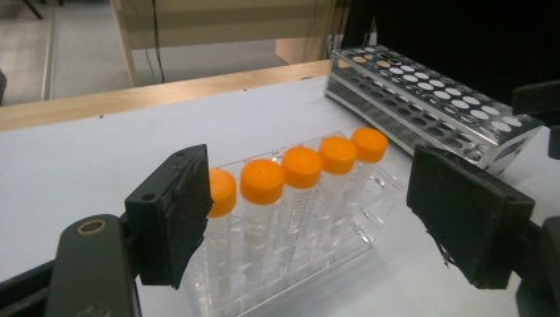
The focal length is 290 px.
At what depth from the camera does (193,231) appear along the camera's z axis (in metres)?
0.08

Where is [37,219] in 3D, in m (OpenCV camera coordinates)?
(-0.202, 0.051, 0.238)

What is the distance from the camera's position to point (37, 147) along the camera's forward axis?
30.3 cm

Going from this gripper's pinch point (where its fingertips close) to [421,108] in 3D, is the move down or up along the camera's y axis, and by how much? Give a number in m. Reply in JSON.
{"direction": "up", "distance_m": 0.062}

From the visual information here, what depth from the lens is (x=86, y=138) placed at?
32.3cm

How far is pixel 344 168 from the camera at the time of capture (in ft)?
0.50

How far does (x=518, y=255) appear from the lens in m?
0.07

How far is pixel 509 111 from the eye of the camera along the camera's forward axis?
316 millimetres

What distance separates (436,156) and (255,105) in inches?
13.74

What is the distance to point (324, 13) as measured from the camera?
1675 mm

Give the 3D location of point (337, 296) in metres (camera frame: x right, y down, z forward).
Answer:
(0.044, 0.104, 0.216)

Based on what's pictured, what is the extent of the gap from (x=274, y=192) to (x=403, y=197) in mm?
220

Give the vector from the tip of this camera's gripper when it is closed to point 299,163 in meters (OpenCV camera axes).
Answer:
(0.000, 0.000, 0.031)

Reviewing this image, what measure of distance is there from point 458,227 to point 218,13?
1.60 metres

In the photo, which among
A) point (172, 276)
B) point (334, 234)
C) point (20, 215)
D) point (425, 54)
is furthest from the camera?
point (425, 54)

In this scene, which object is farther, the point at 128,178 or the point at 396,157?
the point at 396,157

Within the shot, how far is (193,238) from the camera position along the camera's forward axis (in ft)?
0.27

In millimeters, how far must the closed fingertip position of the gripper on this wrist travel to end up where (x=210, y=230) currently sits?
56

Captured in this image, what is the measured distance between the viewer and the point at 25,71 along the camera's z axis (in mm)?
1785

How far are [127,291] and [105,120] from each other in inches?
14.37

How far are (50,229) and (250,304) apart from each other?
0.575ft

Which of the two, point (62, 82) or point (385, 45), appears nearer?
point (385, 45)

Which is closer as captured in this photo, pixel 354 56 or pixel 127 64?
pixel 354 56

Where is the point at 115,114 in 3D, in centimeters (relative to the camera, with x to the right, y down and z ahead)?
(-21.0, -5.7, 36.4)

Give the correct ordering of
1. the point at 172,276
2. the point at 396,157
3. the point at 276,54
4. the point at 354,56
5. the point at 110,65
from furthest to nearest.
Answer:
1. the point at 276,54
2. the point at 110,65
3. the point at 354,56
4. the point at 396,157
5. the point at 172,276

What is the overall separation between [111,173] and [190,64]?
6.544 ft

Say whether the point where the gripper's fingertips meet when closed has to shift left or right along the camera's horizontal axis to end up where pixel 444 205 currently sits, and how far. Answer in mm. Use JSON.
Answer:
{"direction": "right", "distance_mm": 38}
